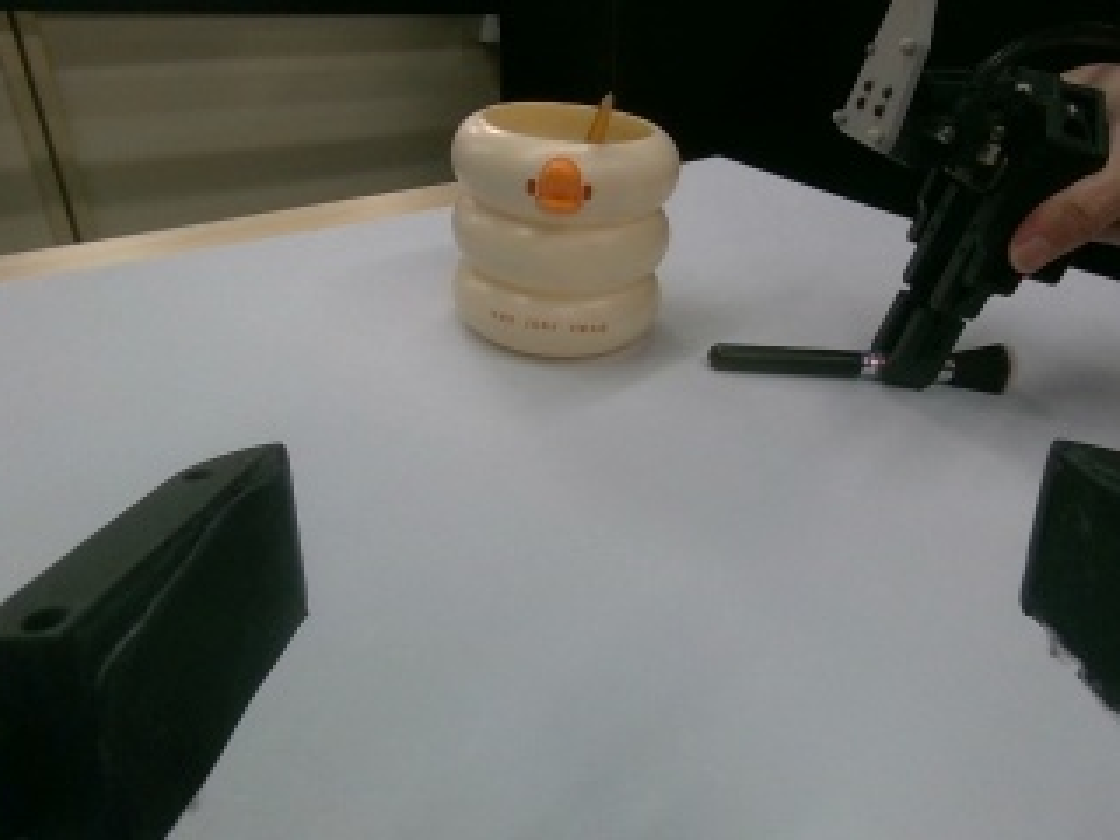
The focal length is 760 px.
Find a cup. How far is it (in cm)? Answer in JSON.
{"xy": [565, 176], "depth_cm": 30.3}
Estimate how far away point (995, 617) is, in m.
0.241
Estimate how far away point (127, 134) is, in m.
1.365
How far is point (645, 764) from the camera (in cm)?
18.9
